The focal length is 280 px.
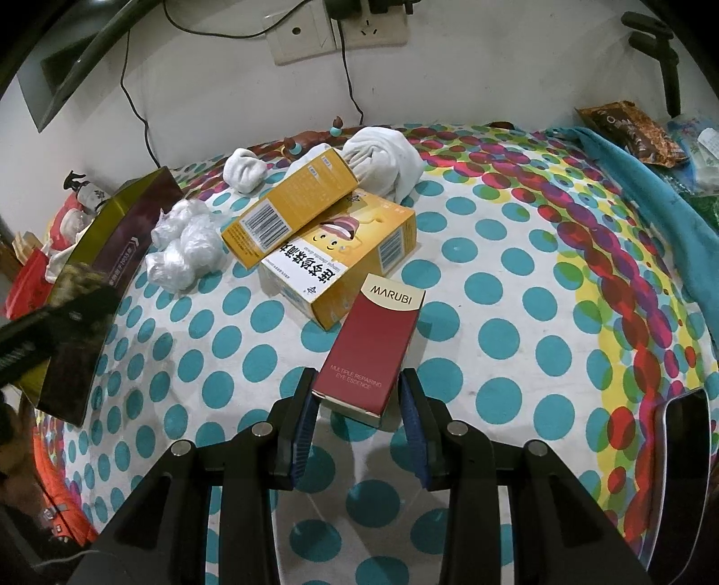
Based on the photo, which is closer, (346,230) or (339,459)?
(339,459)

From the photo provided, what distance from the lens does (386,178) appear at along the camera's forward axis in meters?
0.17

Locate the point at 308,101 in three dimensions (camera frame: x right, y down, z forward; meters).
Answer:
(-0.068, -0.275, 0.296)

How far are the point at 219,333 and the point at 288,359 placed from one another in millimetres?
58

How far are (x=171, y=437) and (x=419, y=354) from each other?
162 mm

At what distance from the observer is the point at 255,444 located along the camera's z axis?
0.07m

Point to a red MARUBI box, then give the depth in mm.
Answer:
[370, 348], 109 mm

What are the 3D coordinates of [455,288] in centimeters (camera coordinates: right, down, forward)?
(5.7, -1.0, 15.7)

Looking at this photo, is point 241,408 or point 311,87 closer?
point 241,408

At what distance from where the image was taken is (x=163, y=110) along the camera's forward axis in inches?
11.31

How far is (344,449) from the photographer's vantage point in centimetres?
11.9

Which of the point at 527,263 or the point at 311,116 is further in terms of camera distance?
the point at 311,116

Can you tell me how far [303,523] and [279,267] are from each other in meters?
0.14

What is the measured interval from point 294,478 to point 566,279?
0.19m

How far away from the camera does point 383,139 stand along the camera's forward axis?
0.576ft

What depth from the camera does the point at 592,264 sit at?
14.6cm

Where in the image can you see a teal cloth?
(651,189)

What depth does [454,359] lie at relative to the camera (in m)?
0.13

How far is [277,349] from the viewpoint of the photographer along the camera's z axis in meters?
0.15
